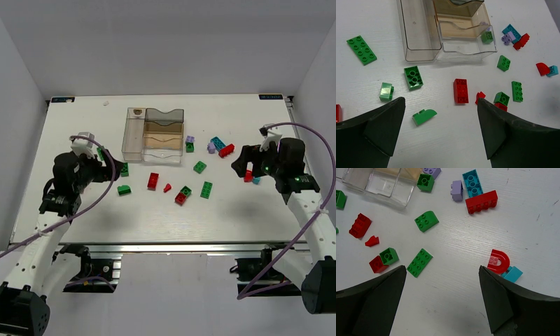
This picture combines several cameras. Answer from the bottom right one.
Is the green plate at x=419, y=262 found on the right side of the jaws from the camera's view? (yes/no) -> No
How far does the camera sit from the red arch at x=499, y=261 (inches)? -> 11.1
camera to the green plate at x=419, y=262 distance pls
I need it in inches. -> 12.6
Identify whether the red arch at x=499, y=261 is left or right of the gripper in the image. -> right
